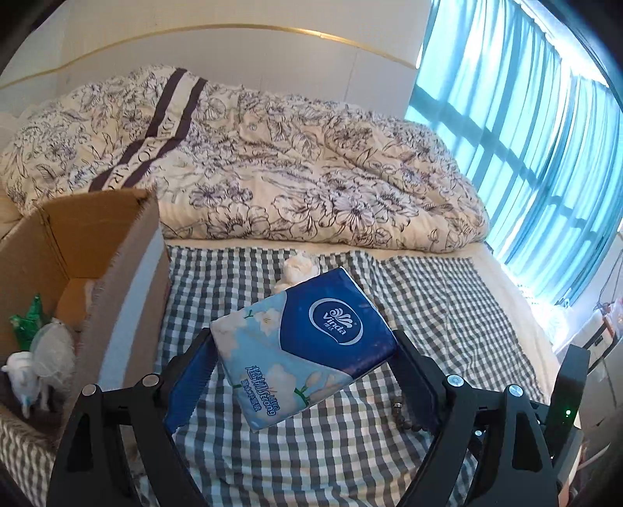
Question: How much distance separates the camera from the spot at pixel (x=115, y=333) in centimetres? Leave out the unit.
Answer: 12.6

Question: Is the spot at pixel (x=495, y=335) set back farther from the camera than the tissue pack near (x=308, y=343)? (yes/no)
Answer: yes

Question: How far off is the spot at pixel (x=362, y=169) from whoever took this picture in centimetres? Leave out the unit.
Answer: 56.0

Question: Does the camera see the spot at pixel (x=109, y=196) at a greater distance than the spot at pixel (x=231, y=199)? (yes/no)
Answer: no

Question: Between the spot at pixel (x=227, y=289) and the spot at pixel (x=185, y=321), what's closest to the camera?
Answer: spot at pixel (x=185, y=321)

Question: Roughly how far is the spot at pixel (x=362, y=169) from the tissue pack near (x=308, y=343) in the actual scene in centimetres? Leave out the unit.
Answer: 56.7

